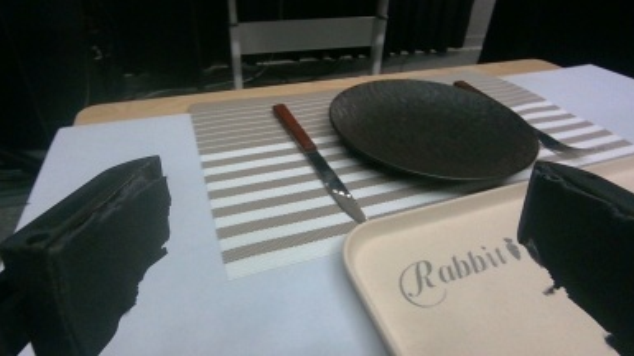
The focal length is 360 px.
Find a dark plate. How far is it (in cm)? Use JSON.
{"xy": [428, 129], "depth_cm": 38.6}
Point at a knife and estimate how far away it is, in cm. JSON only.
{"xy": [340, 193], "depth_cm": 30.2}
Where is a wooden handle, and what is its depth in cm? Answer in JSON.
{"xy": [287, 119], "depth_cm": 39.1}
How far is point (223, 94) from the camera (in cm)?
50.3
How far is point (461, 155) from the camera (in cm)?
34.4
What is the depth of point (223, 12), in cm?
184.8
